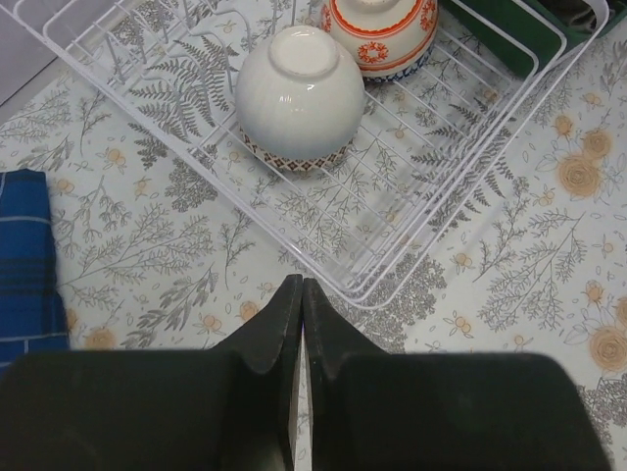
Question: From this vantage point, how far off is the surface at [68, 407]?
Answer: Roughly 1.2 inches.

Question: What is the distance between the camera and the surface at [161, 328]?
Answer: Roughly 14.2 inches.

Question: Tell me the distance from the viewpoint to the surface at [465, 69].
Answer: Roughly 15.2 inches.

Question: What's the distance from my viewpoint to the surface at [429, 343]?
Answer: Roughly 14.3 inches.

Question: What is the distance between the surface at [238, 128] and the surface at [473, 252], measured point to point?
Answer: Roughly 10.5 inches.

